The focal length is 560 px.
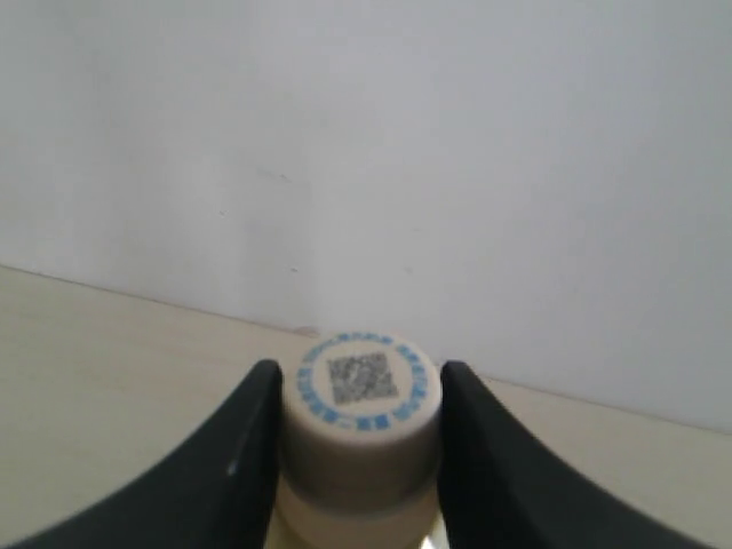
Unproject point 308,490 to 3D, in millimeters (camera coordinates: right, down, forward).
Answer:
(-10, 40, 96)

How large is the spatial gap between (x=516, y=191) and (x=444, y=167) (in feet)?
0.172

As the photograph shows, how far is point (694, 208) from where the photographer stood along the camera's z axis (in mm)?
364

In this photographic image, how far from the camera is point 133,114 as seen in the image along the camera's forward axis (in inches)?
17.54

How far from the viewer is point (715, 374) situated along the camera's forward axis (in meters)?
0.420

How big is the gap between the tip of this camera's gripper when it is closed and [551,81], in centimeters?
29.1

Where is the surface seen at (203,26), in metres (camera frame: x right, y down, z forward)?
(-0.112, -0.156, 0.394)

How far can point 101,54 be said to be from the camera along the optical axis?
0.425 m

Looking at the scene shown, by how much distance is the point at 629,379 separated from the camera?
0.444 m

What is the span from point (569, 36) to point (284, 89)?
0.190 meters

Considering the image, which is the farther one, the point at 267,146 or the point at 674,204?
the point at 267,146

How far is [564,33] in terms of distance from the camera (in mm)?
334

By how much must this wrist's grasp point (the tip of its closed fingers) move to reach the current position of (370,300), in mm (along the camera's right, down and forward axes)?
(5, 9, 357)

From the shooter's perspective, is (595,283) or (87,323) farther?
(87,323)

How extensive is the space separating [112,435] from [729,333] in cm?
44.2

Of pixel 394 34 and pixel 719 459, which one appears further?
pixel 719 459

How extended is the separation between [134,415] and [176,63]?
26.1 centimetres

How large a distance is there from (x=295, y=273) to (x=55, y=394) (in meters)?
0.205

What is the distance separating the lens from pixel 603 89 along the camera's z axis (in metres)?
0.344

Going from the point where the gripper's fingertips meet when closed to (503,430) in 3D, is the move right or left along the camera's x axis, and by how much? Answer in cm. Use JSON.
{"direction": "right", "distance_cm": 2.2}

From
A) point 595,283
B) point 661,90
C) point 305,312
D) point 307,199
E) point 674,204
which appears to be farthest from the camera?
point 305,312

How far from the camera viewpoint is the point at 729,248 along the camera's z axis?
0.371m

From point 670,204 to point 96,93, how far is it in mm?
424

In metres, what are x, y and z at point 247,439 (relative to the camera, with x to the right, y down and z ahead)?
(-0.018, 0.029, 0.086)

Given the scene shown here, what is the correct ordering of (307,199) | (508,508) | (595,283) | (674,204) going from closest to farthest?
(508,508)
(674,204)
(595,283)
(307,199)

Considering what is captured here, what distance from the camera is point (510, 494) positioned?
72 mm

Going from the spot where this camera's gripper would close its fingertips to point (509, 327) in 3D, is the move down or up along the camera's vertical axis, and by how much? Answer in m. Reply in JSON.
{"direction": "down", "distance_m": 0.029}
